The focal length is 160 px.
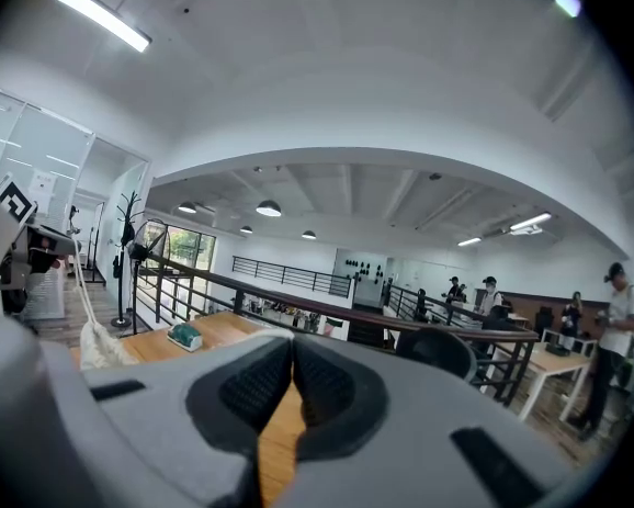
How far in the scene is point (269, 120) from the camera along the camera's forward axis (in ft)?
4.318

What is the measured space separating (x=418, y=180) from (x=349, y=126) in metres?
3.327

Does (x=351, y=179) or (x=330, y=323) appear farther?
(x=330, y=323)

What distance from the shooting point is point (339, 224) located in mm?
6796

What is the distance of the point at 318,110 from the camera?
121.8cm

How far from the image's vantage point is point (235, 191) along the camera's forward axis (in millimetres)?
5433

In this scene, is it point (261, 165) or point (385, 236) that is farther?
point (385, 236)

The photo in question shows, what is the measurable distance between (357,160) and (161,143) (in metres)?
2.882

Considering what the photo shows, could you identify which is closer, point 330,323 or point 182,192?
point 182,192

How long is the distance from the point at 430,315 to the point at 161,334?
4.738 m

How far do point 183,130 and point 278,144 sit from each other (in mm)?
2024

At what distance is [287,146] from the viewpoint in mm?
1224

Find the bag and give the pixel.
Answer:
(101, 348)

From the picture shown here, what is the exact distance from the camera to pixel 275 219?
7.281 m

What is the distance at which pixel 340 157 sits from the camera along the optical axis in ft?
4.102

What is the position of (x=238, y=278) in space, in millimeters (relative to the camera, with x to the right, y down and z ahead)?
(-3827, 1195, 7537)

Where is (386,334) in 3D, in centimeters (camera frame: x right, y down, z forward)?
(244.5, 272.0, 528.2)

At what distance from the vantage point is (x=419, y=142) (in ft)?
3.363
